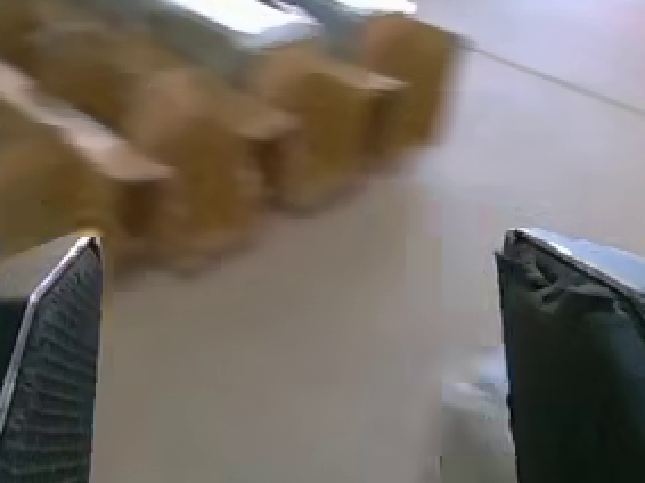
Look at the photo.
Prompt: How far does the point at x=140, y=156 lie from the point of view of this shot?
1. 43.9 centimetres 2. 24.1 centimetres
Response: 2

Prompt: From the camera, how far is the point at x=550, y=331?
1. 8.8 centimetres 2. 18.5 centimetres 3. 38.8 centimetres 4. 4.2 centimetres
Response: 1

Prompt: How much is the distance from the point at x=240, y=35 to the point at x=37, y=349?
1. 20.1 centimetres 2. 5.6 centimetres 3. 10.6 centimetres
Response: 1

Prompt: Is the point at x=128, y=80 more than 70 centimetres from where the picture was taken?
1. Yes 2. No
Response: 2

